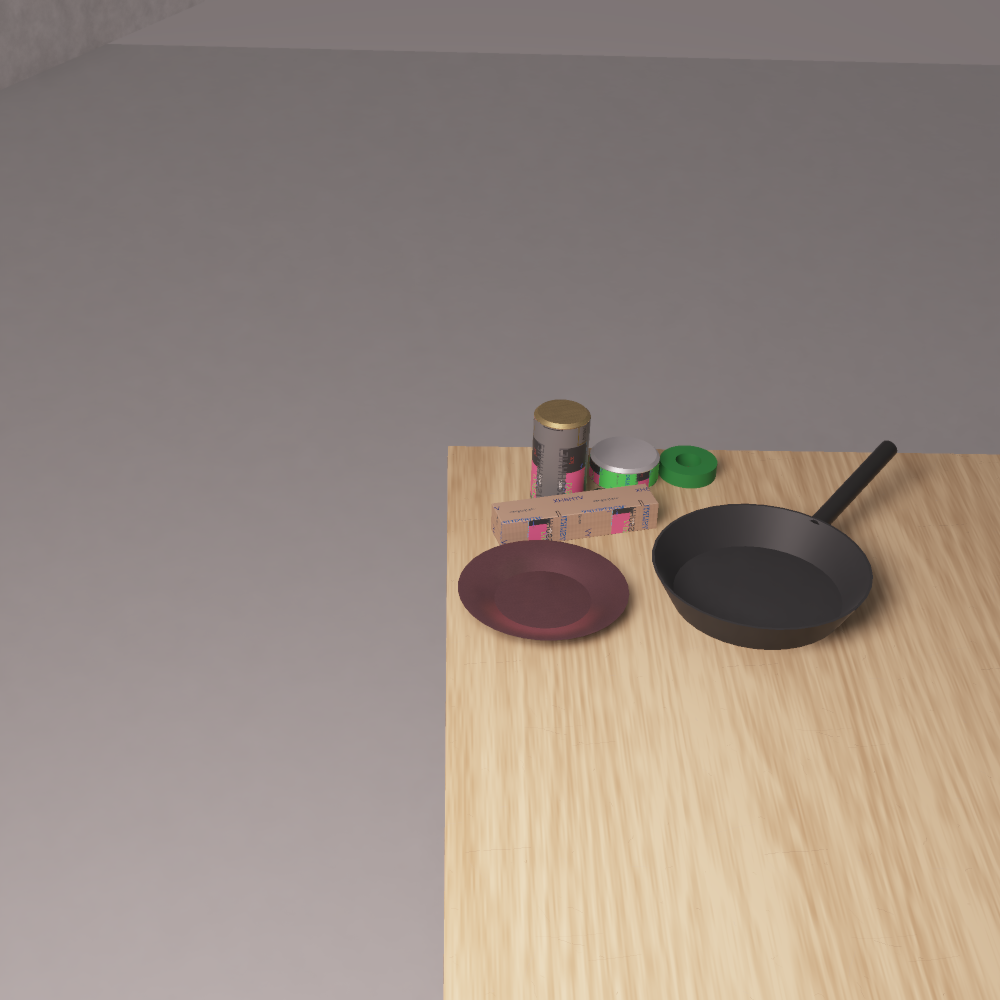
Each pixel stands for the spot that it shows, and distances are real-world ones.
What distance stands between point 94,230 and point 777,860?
3624 millimetres

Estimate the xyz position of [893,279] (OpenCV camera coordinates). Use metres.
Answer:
(1.079, -0.605, 4.556)

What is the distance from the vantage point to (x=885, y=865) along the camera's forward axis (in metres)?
1.496

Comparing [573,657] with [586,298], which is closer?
[573,657]

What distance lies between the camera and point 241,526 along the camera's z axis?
3436mm

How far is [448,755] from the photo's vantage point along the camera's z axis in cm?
160.2

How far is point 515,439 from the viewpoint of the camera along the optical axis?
12.363ft

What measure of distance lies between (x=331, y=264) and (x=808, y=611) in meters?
2.929

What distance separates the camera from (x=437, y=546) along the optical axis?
3397 millimetres

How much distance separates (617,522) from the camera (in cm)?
192.5

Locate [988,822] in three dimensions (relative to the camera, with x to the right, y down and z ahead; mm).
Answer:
(455, 300, 1547)

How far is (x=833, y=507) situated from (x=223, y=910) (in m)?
1.203

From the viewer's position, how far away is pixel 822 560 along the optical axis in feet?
6.165

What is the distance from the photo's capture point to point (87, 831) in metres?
2.681

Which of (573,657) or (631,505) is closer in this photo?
(573,657)

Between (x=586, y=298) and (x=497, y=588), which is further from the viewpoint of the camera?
(x=586, y=298)

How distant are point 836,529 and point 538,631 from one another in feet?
1.229
